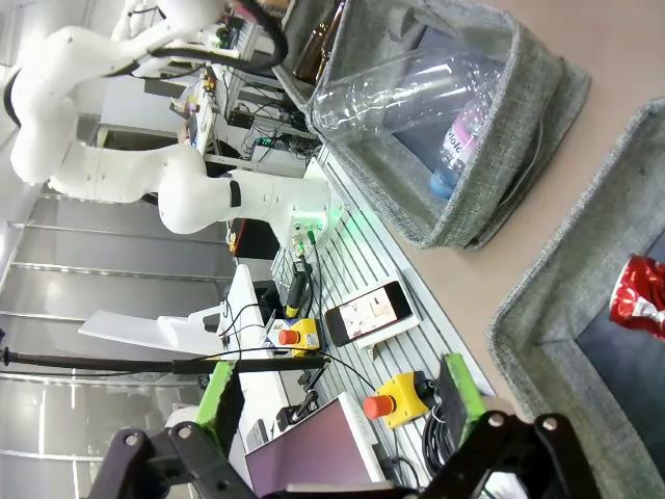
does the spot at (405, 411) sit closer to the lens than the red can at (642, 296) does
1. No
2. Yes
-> 1. No
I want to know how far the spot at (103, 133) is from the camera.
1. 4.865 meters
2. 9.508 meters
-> 1. 4.865 meters
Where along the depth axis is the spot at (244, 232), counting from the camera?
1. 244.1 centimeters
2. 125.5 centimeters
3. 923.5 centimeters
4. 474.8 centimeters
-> 1. 244.1 centimeters
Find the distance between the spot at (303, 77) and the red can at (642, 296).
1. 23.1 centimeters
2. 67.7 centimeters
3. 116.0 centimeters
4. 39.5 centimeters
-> 2. 67.7 centimeters
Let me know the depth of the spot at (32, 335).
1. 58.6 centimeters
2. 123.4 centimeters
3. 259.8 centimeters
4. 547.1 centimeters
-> 3. 259.8 centimeters
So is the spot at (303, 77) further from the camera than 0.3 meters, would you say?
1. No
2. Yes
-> 2. Yes
